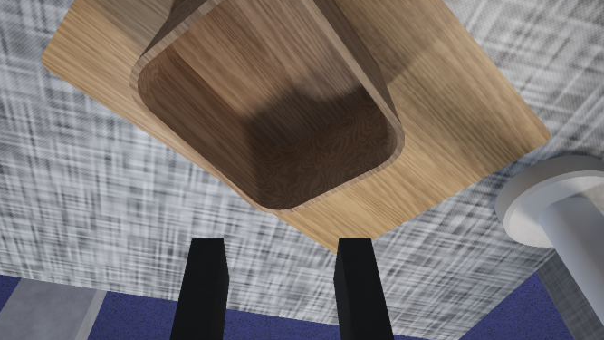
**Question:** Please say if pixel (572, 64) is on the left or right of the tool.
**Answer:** right

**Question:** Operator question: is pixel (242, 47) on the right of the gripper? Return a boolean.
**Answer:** false

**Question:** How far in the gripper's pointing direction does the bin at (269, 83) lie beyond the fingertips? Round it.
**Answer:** about 15 cm

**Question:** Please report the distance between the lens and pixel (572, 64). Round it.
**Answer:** about 25 cm

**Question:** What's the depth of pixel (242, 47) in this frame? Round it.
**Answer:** about 25 cm

